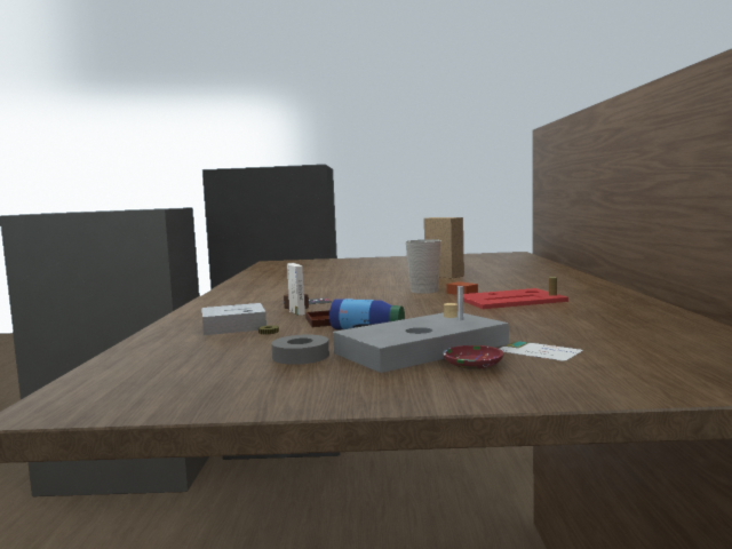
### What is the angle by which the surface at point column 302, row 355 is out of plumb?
0 deg

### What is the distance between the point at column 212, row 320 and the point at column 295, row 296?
16.4 cm

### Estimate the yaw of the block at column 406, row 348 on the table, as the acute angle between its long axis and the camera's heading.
58 deg

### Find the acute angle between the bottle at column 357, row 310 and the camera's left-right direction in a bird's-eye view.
21 deg

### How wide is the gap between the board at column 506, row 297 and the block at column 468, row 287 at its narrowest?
2.0 cm

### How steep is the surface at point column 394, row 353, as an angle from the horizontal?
90 deg

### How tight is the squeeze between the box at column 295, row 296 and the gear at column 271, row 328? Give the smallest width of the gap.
10.4 cm

